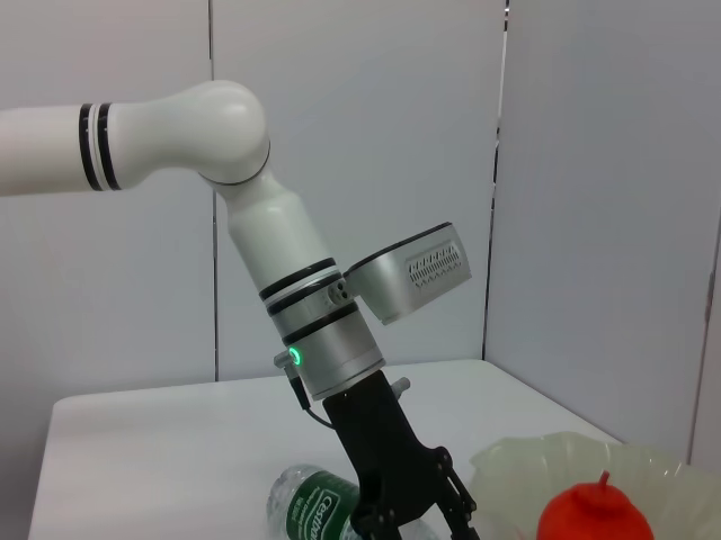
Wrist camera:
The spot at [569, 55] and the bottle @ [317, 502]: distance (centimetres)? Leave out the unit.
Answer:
60.8
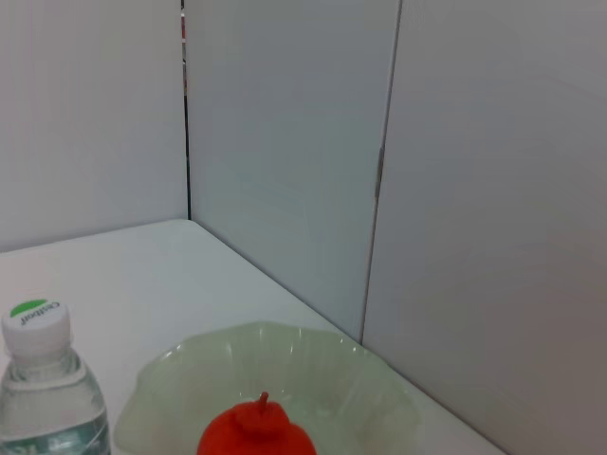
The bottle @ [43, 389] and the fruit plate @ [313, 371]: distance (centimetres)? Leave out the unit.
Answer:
25.3
